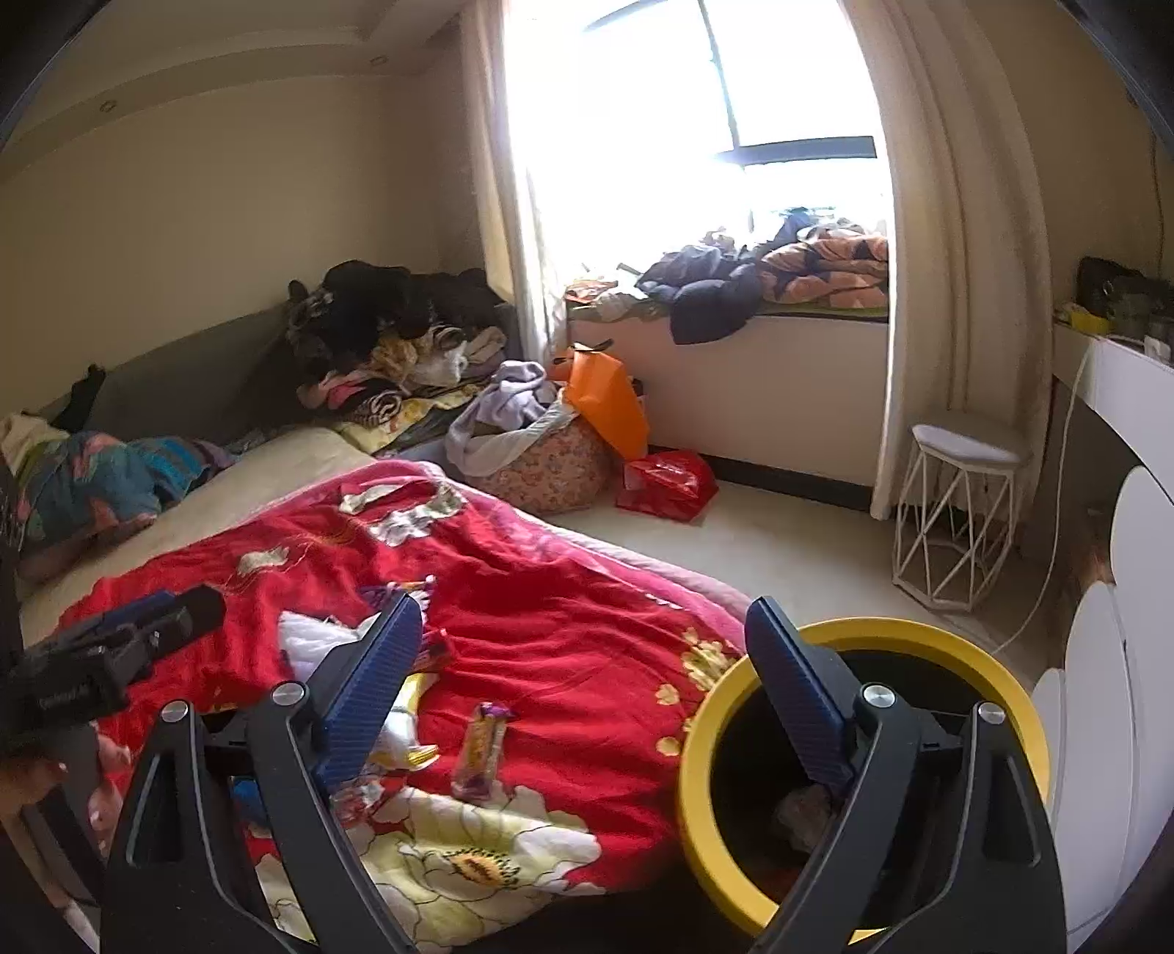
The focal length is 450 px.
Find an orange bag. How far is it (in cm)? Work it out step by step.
Pixel: (610, 404)
Opposite edges: (573, 360), (648, 441)
Size in the image = √((648 - 573)² + (441 - 360)²) = 110 px
Physical size ≈ 41.8 cm
Distance from the camera = focal length × physical size / size in the image = 450 × 41.8 / 110 = 171.0 cm
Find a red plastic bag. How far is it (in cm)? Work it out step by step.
Pixel: (668, 481)
Opposite edges: (622, 473), (715, 493)
Size in the image = √((715 - 622)² + (493 - 473)²) = 95 px
Physical size ≈ 35.4 cm
Distance from the camera = focal length × physical size / size in the image = 450 × 35.4 / 95 = 167.7 cm
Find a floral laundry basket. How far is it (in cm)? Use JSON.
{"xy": [551, 470], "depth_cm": 158.8}
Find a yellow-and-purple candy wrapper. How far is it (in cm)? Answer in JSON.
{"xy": [485, 749], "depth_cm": 25.0}
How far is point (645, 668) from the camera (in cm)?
33.2
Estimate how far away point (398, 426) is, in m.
1.700
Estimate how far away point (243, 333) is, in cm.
168.5
